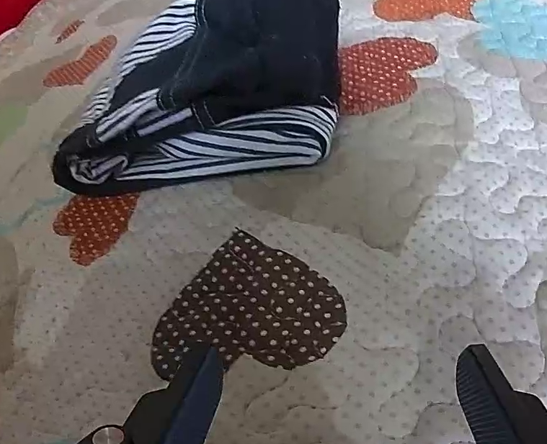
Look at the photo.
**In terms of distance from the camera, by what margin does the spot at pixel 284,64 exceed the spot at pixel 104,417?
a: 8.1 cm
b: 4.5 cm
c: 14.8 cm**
b

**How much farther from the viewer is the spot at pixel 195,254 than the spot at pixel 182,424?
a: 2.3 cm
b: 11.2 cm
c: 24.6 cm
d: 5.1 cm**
b

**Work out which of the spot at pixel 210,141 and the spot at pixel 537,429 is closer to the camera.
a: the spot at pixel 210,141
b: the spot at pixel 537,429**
b

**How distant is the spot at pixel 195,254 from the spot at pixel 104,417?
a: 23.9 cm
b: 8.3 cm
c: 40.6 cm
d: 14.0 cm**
b

